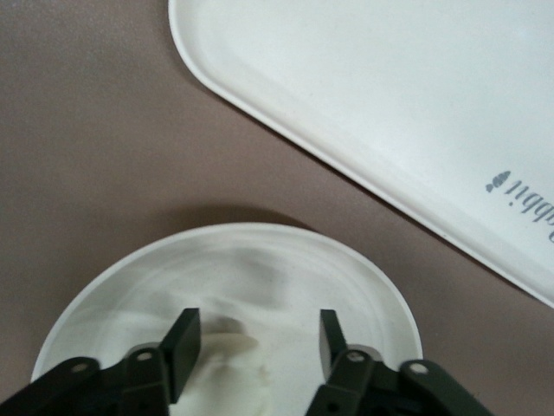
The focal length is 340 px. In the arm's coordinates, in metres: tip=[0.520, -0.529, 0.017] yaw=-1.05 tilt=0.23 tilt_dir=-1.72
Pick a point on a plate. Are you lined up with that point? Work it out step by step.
Plate: at (260, 281)
Going straight down, the gripper lands at: (256, 326)
Offset right in the picture ≈ 0.003 m
Offset up in the picture ≈ 0.026 m
Picture right, in the arm's axes = (cos(yaw), sin(yaw)) = (cos(-1.05), sin(-1.05)) = (0.498, -0.867)
Picture up, in the arm's axes = (-sin(yaw), cos(yaw)) = (0.867, 0.498)
Move = offset right * picture right + offset up * picture up = 0.003 * (0.498, -0.867) + 0.026 * (0.867, 0.498) = (0.024, 0.010) m
New position = tip + move = (0.520, -0.529) + (0.024, 0.010) = (0.544, -0.519) m
Distance to move = sqrt(0.024^2 + 0.010^2) = 0.026 m
Lined up (within 0.02 m)? 0.026 >= 0.02, so no
